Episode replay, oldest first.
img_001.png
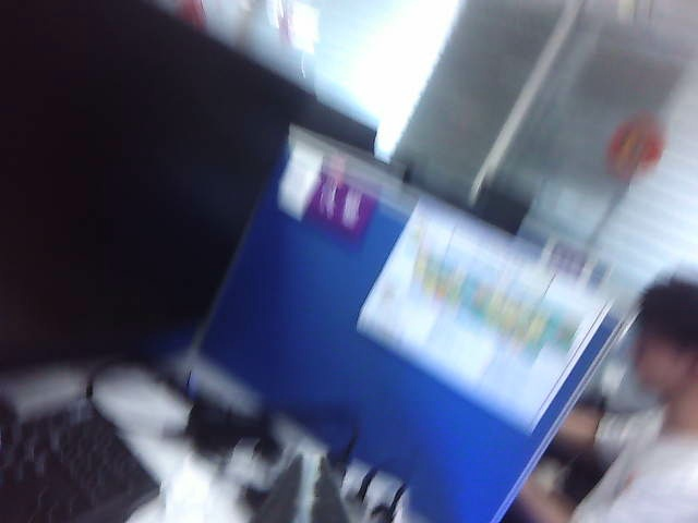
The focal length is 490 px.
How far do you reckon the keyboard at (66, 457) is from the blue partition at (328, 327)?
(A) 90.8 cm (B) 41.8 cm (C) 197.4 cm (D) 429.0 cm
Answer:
(B)
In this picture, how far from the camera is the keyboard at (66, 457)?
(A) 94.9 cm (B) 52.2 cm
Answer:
(B)
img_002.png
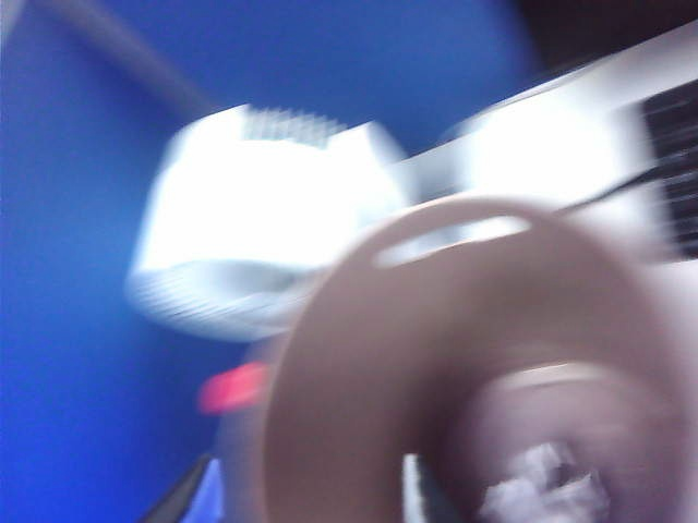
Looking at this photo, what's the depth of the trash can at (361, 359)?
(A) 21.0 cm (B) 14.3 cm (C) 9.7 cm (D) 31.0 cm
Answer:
(D)
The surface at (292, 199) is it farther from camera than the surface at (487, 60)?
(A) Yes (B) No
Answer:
(B)
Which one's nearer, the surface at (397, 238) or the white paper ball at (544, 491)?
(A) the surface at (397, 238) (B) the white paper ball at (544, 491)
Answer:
(A)
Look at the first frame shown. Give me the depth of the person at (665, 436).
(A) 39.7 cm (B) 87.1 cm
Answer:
(B)
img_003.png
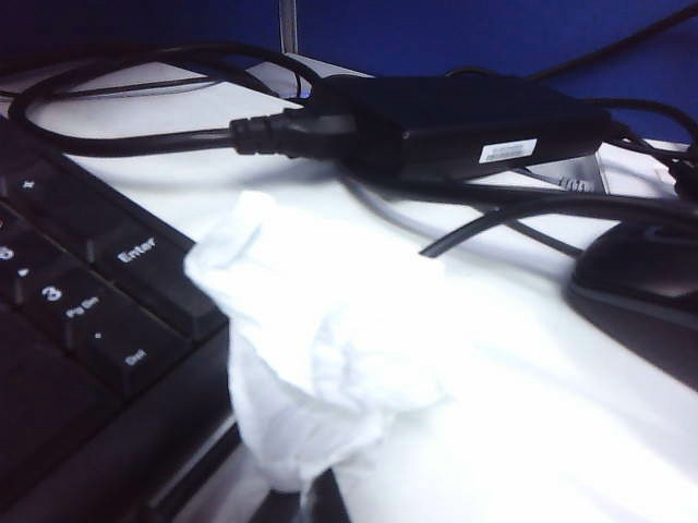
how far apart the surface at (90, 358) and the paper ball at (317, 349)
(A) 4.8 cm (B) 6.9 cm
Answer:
(A)
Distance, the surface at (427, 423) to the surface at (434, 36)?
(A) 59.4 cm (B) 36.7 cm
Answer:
(B)
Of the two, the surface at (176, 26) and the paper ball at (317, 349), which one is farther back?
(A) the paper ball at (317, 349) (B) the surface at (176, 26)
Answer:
(B)
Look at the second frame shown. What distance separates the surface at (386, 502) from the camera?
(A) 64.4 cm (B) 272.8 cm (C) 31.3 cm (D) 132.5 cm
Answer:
(C)
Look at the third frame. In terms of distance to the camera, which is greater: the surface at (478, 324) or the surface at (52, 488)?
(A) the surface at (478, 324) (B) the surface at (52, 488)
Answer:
(A)
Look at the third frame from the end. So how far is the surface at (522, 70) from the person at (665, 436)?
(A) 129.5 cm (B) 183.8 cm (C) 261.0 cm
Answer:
(B)
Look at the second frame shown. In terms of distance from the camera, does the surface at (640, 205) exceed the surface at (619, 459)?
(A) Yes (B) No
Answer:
(A)
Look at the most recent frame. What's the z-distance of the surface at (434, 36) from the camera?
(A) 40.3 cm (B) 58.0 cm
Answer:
(A)
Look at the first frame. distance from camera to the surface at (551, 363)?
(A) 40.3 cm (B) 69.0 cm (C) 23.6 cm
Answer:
(B)
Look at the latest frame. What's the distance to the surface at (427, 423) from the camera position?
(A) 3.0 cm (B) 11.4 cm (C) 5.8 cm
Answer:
(B)
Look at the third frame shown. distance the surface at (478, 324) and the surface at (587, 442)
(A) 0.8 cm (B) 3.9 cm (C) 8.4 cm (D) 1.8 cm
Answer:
(B)
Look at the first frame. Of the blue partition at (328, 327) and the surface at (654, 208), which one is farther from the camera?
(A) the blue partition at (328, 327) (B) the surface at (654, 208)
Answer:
(B)
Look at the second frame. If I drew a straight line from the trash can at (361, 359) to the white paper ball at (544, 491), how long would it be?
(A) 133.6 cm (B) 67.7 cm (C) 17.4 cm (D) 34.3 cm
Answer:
(C)
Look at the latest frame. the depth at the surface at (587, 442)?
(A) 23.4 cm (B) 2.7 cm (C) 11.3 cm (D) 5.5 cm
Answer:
(C)
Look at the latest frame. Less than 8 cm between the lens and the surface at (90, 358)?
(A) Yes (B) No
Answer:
(B)
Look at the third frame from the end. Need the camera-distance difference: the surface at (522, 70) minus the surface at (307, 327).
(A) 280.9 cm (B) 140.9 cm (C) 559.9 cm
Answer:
(B)
